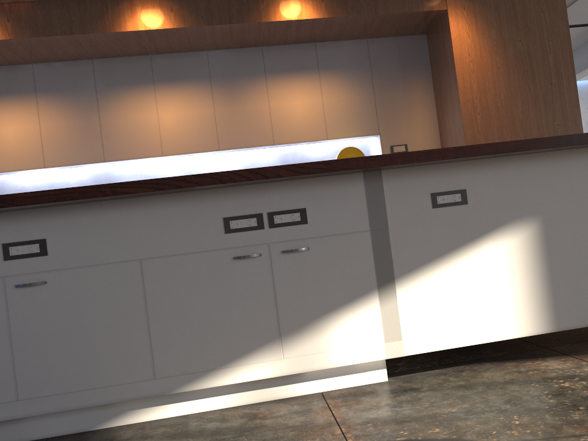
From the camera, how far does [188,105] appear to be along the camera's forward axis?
197 inches

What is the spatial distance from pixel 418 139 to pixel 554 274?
2897 millimetres

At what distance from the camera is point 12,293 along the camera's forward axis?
224cm

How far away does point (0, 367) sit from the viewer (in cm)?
223

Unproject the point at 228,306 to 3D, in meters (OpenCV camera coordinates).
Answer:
(-0.27, 0.35, 2.31)

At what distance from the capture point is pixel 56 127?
16.1ft

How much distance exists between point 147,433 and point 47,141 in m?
3.46

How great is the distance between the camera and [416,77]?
5.19 m

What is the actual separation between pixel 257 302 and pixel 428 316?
734 millimetres

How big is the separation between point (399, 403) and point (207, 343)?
0.80 metres

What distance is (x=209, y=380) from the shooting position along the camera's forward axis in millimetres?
2289

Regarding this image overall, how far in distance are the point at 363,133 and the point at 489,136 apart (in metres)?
1.12

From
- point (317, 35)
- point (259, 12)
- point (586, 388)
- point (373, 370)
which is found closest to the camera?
point (586, 388)

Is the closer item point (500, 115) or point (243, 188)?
point (243, 188)

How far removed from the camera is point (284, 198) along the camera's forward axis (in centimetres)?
235

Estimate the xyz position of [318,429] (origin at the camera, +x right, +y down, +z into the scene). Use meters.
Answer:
(0.08, 0.72, 1.91)

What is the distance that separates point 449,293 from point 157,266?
1236 mm

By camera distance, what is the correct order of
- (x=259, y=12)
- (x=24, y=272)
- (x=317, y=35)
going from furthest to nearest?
(x=317, y=35), (x=259, y=12), (x=24, y=272)

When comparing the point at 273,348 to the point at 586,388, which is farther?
the point at 273,348

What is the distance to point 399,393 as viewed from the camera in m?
2.20

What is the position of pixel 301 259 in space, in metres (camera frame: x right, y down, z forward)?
(0.03, 0.16, 2.34)

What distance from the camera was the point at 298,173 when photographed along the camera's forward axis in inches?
88.3

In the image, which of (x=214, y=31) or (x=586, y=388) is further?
(x=214, y=31)
